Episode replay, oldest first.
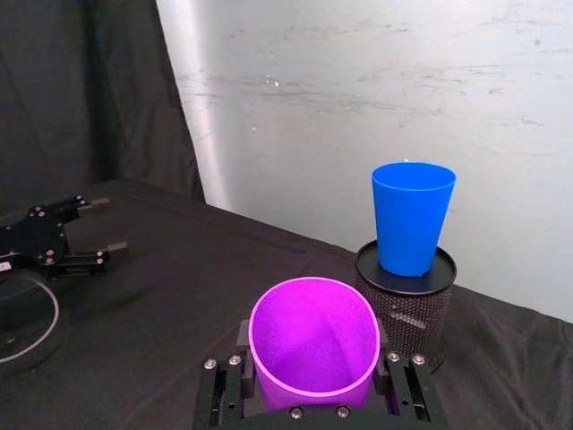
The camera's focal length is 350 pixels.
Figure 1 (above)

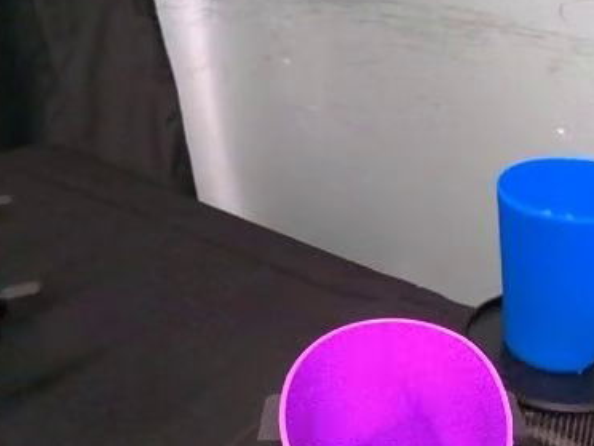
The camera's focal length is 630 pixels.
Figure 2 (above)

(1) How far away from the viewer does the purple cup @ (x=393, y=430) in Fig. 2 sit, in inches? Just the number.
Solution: 6.4
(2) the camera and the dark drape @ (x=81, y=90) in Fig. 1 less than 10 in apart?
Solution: no
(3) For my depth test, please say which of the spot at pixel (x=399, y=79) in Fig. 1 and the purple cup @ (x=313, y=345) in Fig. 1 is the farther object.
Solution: spot at pixel (x=399, y=79) in Fig. 1
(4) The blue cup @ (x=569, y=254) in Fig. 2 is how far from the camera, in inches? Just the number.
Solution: 9.3
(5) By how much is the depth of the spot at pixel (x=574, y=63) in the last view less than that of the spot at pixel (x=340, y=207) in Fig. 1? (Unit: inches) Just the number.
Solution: 8.7
